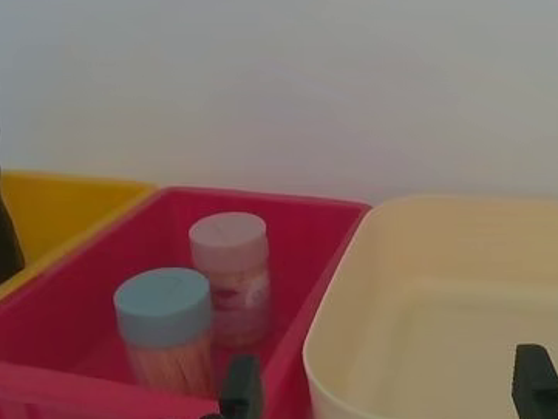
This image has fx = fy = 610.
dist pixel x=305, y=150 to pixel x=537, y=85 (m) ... 0.206
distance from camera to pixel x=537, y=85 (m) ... 0.443
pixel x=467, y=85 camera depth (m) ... 0.465
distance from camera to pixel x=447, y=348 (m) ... 0.399
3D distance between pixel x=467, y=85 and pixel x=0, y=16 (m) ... 0.424
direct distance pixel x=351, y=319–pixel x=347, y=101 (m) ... 0.208
